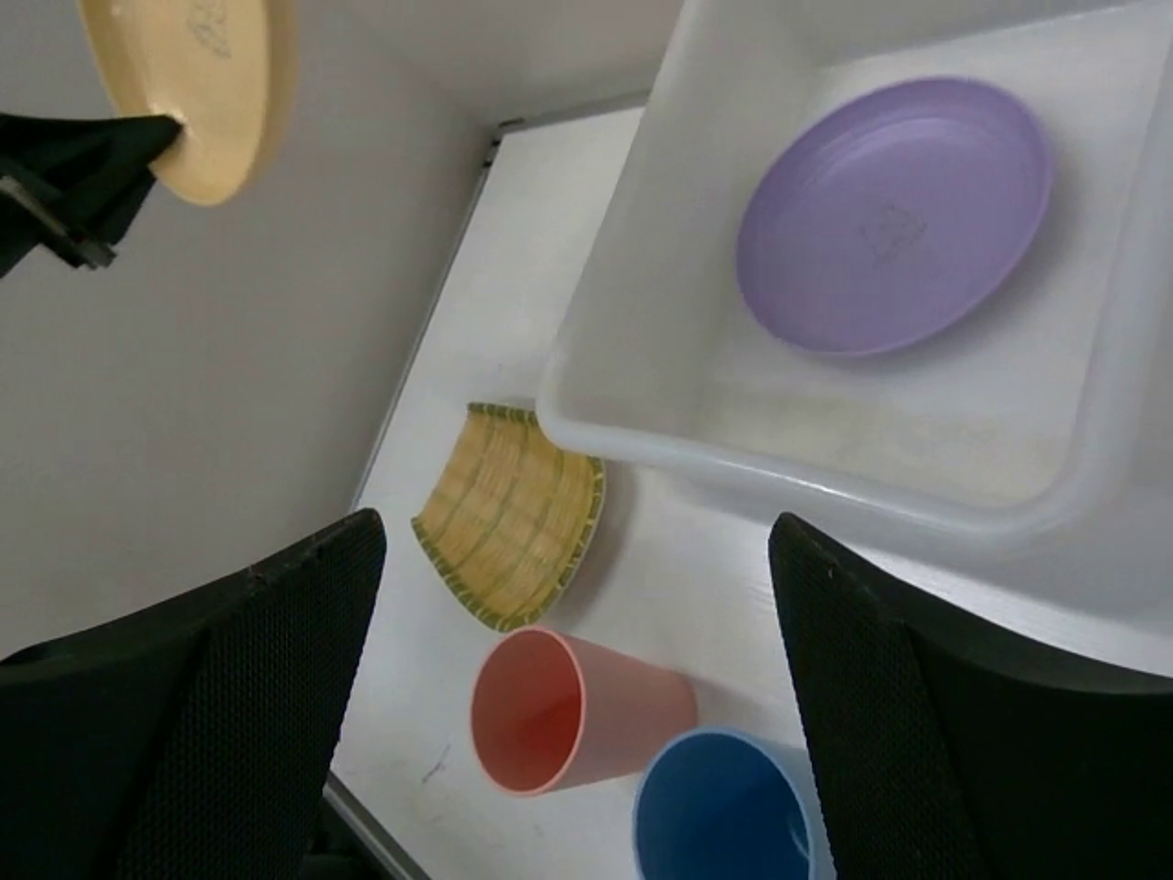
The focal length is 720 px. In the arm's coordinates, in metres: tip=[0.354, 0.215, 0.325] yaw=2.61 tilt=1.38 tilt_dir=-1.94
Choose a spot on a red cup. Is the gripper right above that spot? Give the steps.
Red cup: at (616, 697)
Going straight down, the gripper lands at: (975, 679)
Gap right in the picture ≈ -0.157 m
Gap up in the picture ≈ -0.007 m
Picture right, in the arm's axes = (cos(yaw), sin(yaw)) = (cos(2.61), sin(2.61)) = (-0.862, 0.507)
Picture up, in the arm's axes = (-sin(yaw), cos(yaw)) = (-0.507, -0.862)
Move = gap right × picture right + gap up × picture up = -0.157 × (-0.862, 0.507) + (-0.007) × (-0.507, -0.862) = (0.139, -0.074) m
Target = tip + move = (0.354, 0.215) + (0.139, -0.074) = (0.493, 0.141) m
Distance to move = √(0.139² + (-0.074)²) = 0.157 m
Lined up (within 0.02 m)? 0.157 ≥ 0.02, so no
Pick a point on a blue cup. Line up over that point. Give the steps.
Blue cup: at (726, 802)
Going straight down, the gripper lands at: (975, 679)
Gap right in the picture ≈ -0.115 m
Gap up in the picture ≈ -0.057 m
Picture right, in the arm's axes = (cos(yaw), sin(yaw)) = (cos(2.61), sin(2.61)) = (-0.862, 0.507)
Picture up, in the arm's axes = (-sin(yaw), cos(yaw)) = (-0.507, -0.862)
Move = gap right × picture right + gap up × picture up = -0.115 × (-0.862, 0.507) + (-0.057) × (-0.507, -0.862) = (0.128, -0.009) m
Target = tip + move = (0.354, 0.215) + (0.128, -0.009) = (0.482, 0.206) m
Distance to move = √(0.128² + (-0.009)²) = 0.128 m
Lined up to begin with (within 0.02 m)? 0.128 ≥ 0.02, so no
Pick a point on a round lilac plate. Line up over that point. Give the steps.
Round lilac plate: at (902, 209)
Going straight down, the gripper lands at: (975, 679)
Gap right in the picture ≈ 0.018 m (measured parallel to the ground, though from here the point appears left of the landing spot)
Gap up in the picture ≈ 0.296 m
Picture right, in the arm's axes = (cos(yaw), sin(yaw)) = (cos(2.61), sin(2.61)) = (-0.862, 0.507)
Picture up, in the arm's axes = (-sin(yaw), cos(yaw)) = (-0.507, -0.862)
Move = gap right × picture right + gap up × picture up = 0.018 × (-0.862, 0.507) + 0.296 × (-0.507, -0.862) = (-0.166, -0.246) m
Target = tip + move = (0.354, 0.215) + (-0.166, -0.246) = (0.188, -0.031) m
Distance to move = √((-0.166)² + (-0.246)²) = 0.297 m
Lined up to begin with (within 0.02 m)? 0.297 ≥ 0.02, so no
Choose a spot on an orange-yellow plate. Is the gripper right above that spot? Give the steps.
Orange-yellow plate: at (206, 63)
Going straight down, the gripper lands at: (975, 679)
Gap right in the picture ≈ -0.239 m
Gap up in the picture ≈ 0.302 m
Picture right, in the arm's axes = (cos(yaw), sin(yaw)) = (cos(2.61), sin(2.61)) = (-0.862, 0.507)
Picture up, in the arm's axes = (-sin(yaw), cos(yaw)) = (-0.507, -0.862)
Move = gap right × picture right + gap up × picture up = -0.239 × (-0.862, 0.507) + 0.302 × (-0.507, -0.862) = (0.053, -0.381) m
Target = tip + move = (0.354, 0.215) + (0.053, -0.381) = (0.407, -0.166) m
Distance to move = √(0.053² + (-0.381)²) = 0.385 m
Lined up (within 0.02 m)? 0.385 ≥ 0.02, so no
